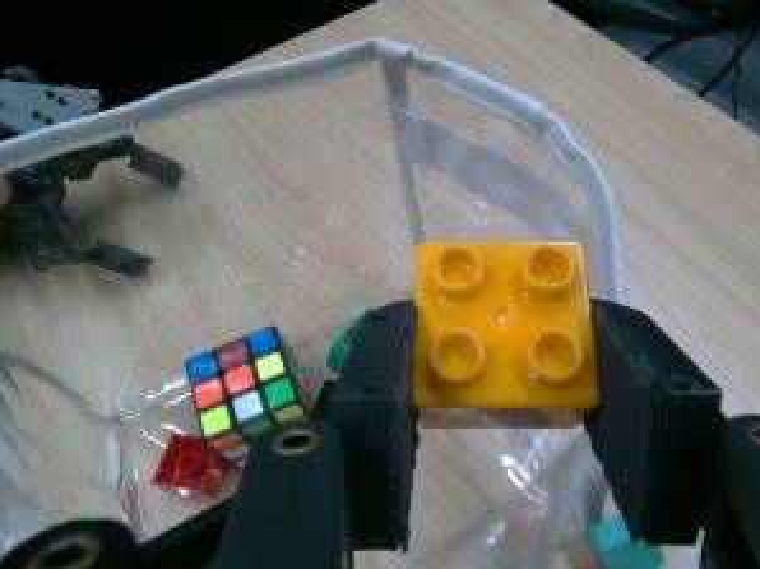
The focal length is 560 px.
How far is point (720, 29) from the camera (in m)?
1.607
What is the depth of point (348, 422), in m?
0.073
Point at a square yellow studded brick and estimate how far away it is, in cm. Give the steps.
Position in the image: (503, 350)
Edge pixels: (504, 243), (504, 424)
Size in pixels = 424 - 243 = 181 px
Actual size ~ 3.4 cm
Distance = focal length * actual size / size in pixels = 560 * 3.4 / 181 = 10.5 cm
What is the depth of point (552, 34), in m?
0.566
